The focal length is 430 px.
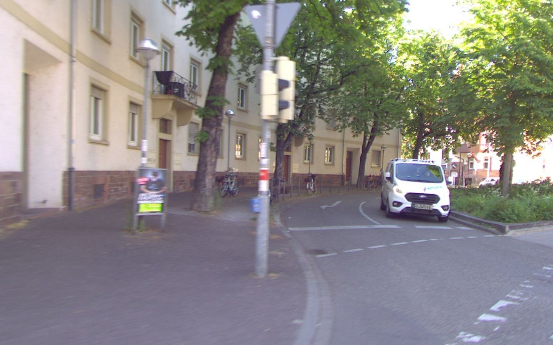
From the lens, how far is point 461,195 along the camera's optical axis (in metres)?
16.6

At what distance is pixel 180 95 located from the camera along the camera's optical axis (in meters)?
18.1

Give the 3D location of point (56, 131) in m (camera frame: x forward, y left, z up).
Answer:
(10.27, 5.29, 0.95)

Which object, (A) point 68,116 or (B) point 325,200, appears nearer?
(A) point 68,116

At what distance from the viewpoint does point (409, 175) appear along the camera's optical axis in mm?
14788

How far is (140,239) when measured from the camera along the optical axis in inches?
304

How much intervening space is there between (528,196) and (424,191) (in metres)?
3.96

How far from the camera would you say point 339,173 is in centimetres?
3854

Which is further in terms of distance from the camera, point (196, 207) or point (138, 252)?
point (196, 207)

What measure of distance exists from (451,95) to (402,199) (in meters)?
7.97

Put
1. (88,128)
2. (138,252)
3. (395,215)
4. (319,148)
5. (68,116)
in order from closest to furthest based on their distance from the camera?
(138,252)
(68,116)
(88,128)
(395,215)
(319,148)

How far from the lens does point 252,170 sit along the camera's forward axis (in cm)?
2882

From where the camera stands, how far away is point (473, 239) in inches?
402

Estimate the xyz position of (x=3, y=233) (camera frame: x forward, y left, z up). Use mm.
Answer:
(7100, 4585, -999)

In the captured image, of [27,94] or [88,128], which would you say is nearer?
[27,94]

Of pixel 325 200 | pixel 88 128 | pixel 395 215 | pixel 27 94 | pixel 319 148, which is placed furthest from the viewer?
pixel 319 148

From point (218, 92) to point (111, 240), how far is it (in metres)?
6.01

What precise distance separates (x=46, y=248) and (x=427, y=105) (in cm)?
3177

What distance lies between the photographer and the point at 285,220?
1312 centimetres

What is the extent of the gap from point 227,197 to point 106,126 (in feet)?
23.0

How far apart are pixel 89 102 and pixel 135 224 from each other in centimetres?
522

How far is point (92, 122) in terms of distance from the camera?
41.9 feet

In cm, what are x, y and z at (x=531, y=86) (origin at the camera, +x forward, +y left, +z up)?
(1558, -912, 295)
